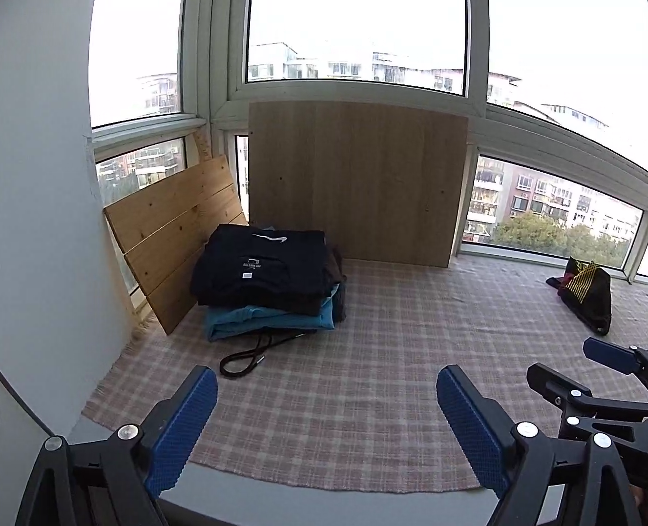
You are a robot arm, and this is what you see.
Q: Is the spot at pixel (x=452, y=477) nearer to the camera than the spot at pixel (x=442, y=183), or the other way round? Answer in JSON.
A: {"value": "spot at pixel (x=452, y=477)"}
Q: Is the spot at pixel (x=264, y=194) nearer to the camera than the spot at pixel (x=345, y=418), or the other way round? Answer in JSON.
A: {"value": "spot at pixel (x=345, y=418)"}
Q: I'd like the distance from the camera to the spot at pixel (x=327, y=414). Give it in cm. Answer in JSON.
A: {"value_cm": 40}
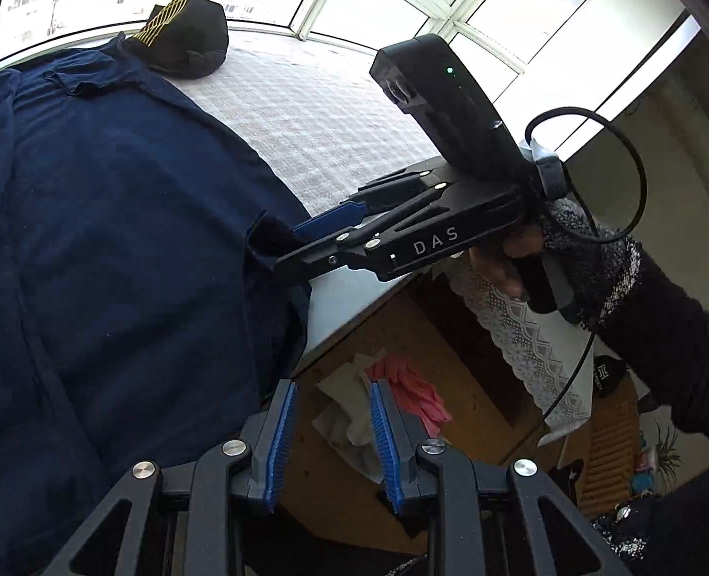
Q: Is the spot at pixel (x=574, y=330) nearer to the camera than the spot at pixel (x=352, y=191), or the other way round? Answer in JSON.
A: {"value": "spot at pixel (x=352, y=191)"}
Q: Is the spot at pixel (x=197, y=375) nearer to the camera than the spot at pixel (x=451, y=511), or the other way round? Answer in JSON.
A: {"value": "spot at pixel (x=451, y=511)"}
Q: I'd like the distance from the camera to the spot at pixel (x=215, y=467). Give it in cm. Answer in JSON.
A: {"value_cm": 6}
